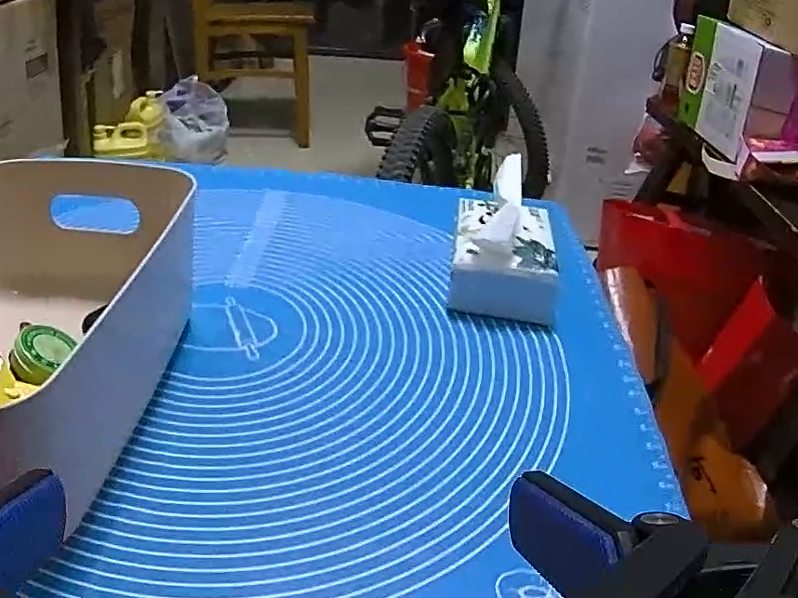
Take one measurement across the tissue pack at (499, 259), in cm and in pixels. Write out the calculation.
Actual size ≈ 8.9 cm
Edges: (453, 254), (558, 266)
Apparent size = √((558 - 453)² + (266 - 254)²) = 106 px
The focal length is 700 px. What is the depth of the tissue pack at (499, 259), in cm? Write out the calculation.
Depth = focal length × actual size / apparent size = 700 × 8.9 / 106 = 58.8 cm
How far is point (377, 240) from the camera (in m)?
0.700
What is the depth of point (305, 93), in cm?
219.9
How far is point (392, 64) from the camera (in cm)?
327.2
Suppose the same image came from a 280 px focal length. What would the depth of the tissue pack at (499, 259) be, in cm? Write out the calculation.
Depth = focal length × actual size / apparent size = 280 × 8.9 / 106 = 23.5 cm
